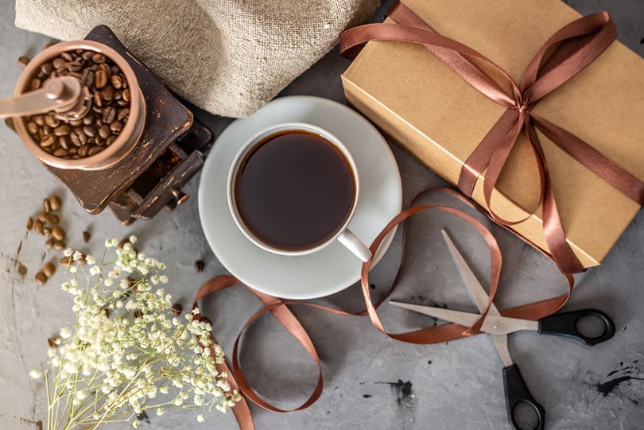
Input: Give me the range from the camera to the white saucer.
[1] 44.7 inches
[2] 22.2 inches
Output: 2
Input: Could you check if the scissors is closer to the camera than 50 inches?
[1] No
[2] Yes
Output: 2
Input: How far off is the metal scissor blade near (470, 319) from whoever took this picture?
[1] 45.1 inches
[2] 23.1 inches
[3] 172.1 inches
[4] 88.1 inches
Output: 2
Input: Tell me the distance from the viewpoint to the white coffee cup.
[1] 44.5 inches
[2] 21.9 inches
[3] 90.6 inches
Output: 2
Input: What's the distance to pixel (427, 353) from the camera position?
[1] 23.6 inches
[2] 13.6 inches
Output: 1
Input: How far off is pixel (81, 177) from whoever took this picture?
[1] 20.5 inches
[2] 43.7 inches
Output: 1
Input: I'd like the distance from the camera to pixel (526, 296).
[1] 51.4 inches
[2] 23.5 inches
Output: 2
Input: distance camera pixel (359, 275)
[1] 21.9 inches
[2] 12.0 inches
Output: 1
